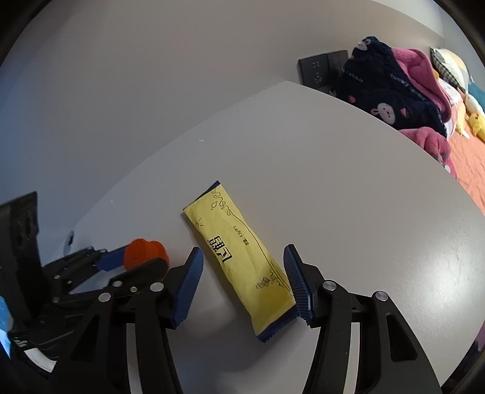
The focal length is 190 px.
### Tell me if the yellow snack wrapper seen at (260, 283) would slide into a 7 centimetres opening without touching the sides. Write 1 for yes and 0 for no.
1

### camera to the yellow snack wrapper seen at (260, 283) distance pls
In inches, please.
4.5 inches

